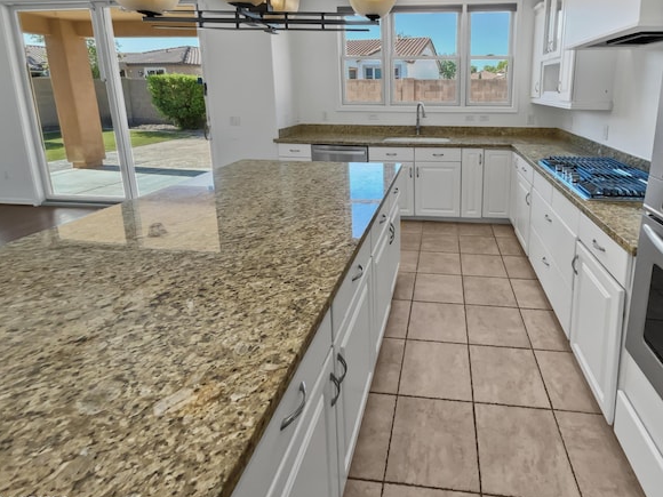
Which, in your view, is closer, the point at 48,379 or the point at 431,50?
the point at 48,379

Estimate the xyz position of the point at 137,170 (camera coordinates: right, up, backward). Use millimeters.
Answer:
(-2456, 985, -6482)

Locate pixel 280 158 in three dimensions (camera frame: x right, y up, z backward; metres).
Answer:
(-0.54, 0.96, -5.38)

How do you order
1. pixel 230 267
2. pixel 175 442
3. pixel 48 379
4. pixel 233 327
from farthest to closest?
pixel 230 267
pixel 233 327
pixel 48 379
pixel 175 442

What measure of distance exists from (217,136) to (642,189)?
4.35 metres

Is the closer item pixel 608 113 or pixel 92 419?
pixel 92 419

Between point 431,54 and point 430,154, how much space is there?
52.1 inches

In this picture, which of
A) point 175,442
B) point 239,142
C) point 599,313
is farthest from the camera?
point 239,142

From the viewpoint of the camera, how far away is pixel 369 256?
2.07 meters

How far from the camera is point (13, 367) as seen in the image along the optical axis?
0.95 meters

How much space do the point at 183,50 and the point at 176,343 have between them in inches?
222

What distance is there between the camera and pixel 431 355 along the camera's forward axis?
2719 mm

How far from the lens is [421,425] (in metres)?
2.16

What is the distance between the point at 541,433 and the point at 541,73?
3641 millimetres

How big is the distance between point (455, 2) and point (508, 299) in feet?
11.3

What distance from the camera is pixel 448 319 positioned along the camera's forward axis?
3.14 meters

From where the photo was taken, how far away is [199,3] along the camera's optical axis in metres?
5.42

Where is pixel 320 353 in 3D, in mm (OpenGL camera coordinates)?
(-26, -259, -1241)

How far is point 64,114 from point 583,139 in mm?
5976

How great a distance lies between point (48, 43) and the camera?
20.4ft

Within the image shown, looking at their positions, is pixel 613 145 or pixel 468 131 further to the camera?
pixel 468 131

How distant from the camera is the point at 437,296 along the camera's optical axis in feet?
11.4

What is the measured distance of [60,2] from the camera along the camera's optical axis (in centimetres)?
588
